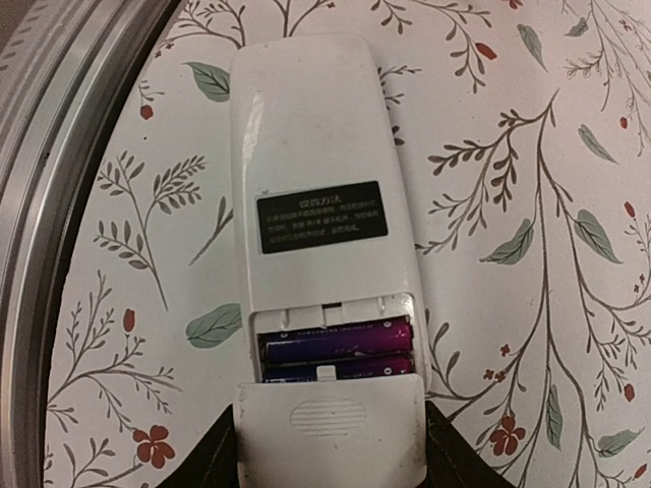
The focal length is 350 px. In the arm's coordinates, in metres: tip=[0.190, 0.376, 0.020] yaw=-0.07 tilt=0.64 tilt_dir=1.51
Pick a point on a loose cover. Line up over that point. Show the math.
Loose cover: pixel (331, 422)
Spot straight below the gripper: (331, 419)
Gap right in the image ≈ 0.001 m
Gap up in the image ≈ 0.004 m
Image right, in the arm's axes = (cos(yaw), sin(yaw)) = (cos(-0.07), sin(-0.07)) = (0.998, -0.070)
Image up, in the arm's axes = (-sin(yaw), cos(yaw)) = (0.070, 0.998)
Move = gap right * image right + gap up * image up = 0.001 * (0.998, -0.070) + 0.004 * (0.070, 0.998) = (0.001, 0.004) m
Target = tip + move = (0.190, 0.376) + (0.001, 0.004) = (0.191, 0.380) m
Length of the move = sqrt(0.001^2 + 0.004^2) = 0.004 m
Lined up to begin with (within 0.02 m)? 0.004 < 0.02, so yes
